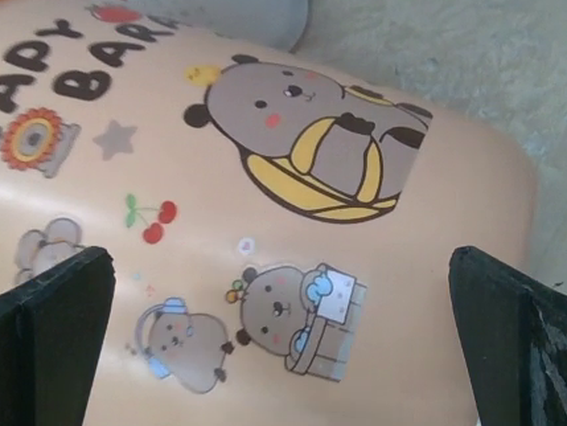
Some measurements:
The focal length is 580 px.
Please say distance from gripper finger tip until the bucket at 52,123. Answer: roughly 10.0 cm
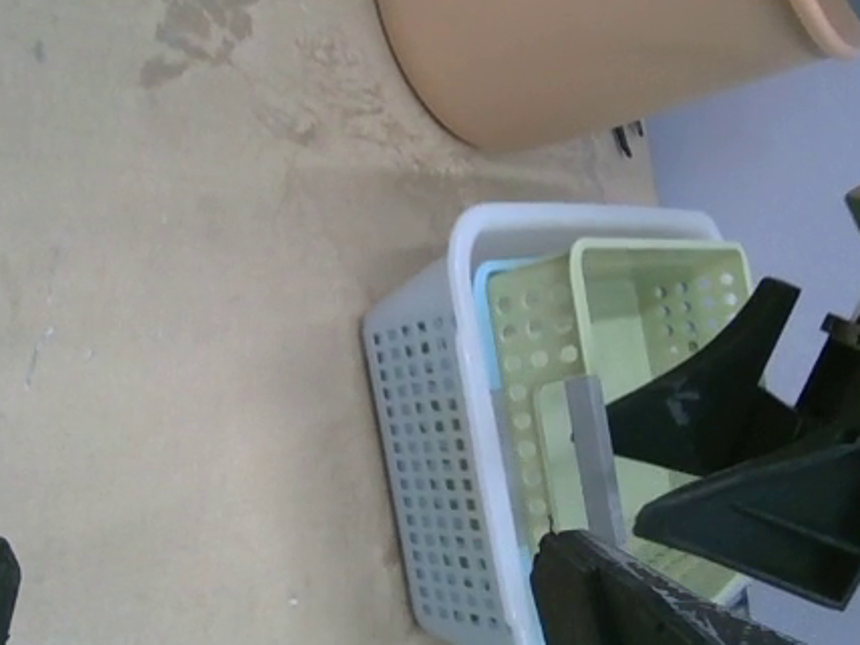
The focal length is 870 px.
Please say distance from gripper finger tip until the bucket at 575,19. Answer: roughly 42.9 cm
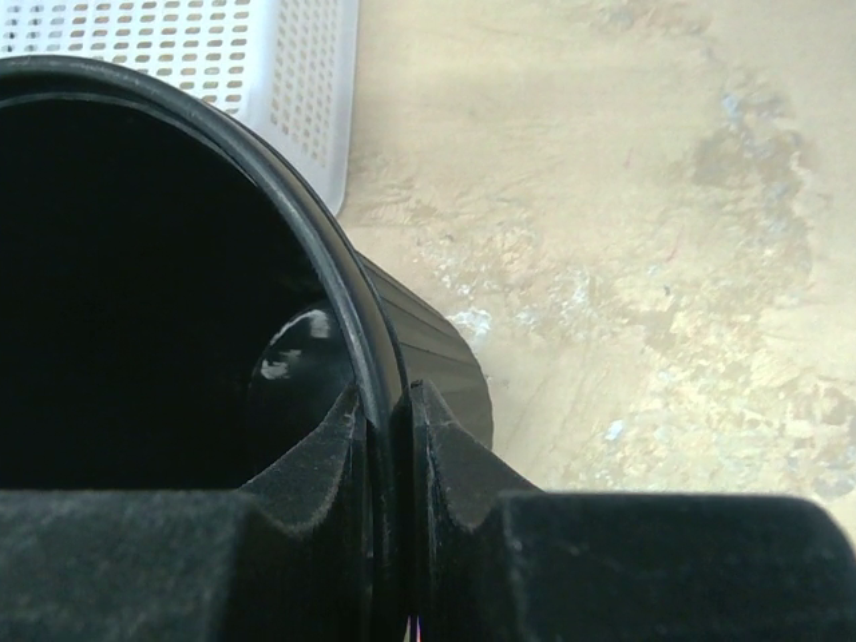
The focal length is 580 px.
Please say distance from gripper finger tip until the bucket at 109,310. Answer: roughly 15.5 cm
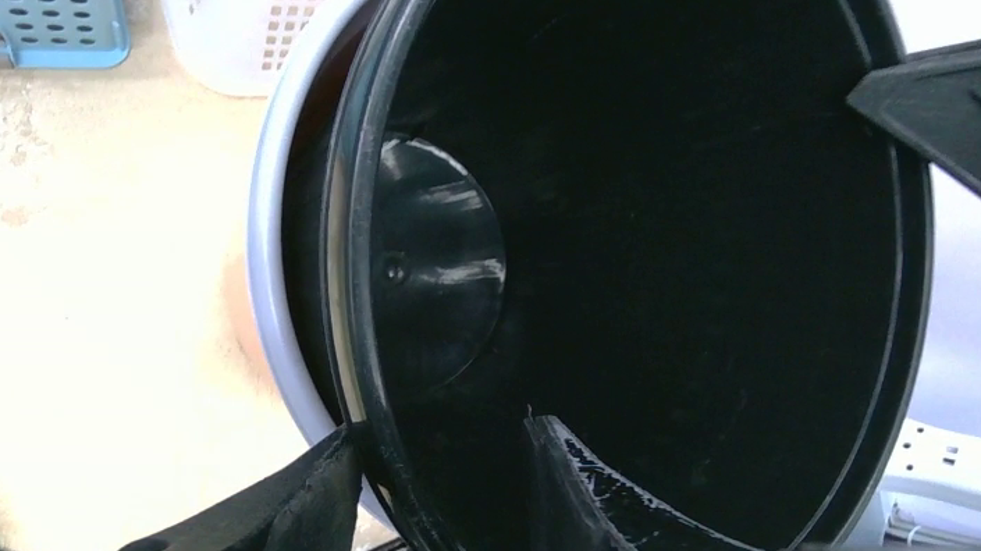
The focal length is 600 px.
Please say distance from gripper finger tip until the bucket at 604,242. Answer: roughly 15.8 cm
